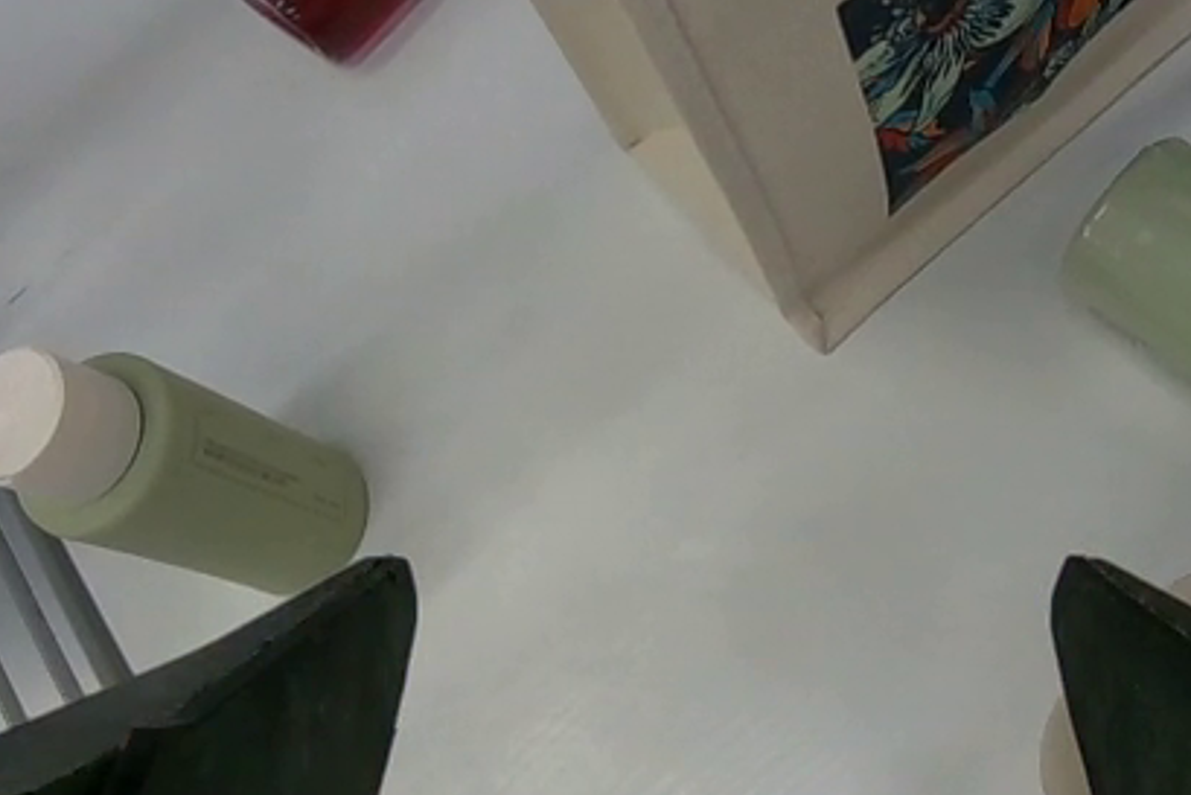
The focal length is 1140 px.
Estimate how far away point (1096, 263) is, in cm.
39.2
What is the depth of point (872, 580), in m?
0.43
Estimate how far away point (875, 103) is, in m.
0.37
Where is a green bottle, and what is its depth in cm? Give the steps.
Location: (120, 452)
Endpoints: (138, 554), (184, 380)
Span in the image = sqrt((184 - 138)^2 + (554 - 380)^2) = 180 px
True span: about 6.6 cm
Depth = focal length * true span / span in the image = 1140 * 6.6 / 180 = 41.8 cm
